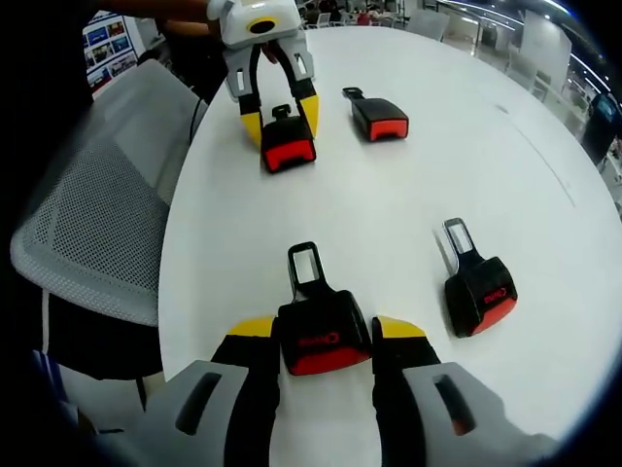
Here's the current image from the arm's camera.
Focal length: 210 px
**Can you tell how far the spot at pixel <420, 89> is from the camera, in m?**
0.282 m

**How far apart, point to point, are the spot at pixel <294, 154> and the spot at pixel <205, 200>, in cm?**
10.6 cm

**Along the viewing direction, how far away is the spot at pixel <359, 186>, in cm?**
17.7 cm

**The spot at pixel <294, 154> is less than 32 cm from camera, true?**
yes

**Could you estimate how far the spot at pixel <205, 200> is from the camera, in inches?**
7.6 in

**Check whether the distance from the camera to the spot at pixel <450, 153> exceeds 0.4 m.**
no

